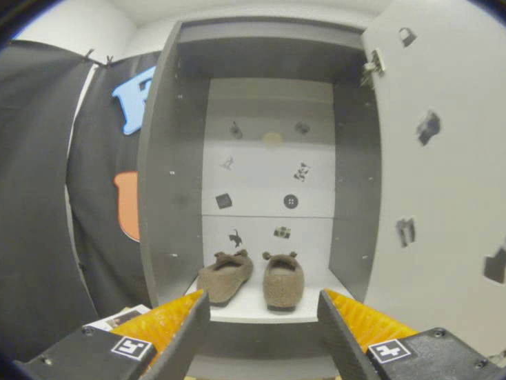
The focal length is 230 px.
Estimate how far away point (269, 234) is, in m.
0.595
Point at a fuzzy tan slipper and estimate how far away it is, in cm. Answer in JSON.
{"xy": [283, 274], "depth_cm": 38.8}
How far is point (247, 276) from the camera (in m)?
0.503
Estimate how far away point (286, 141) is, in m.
0.577
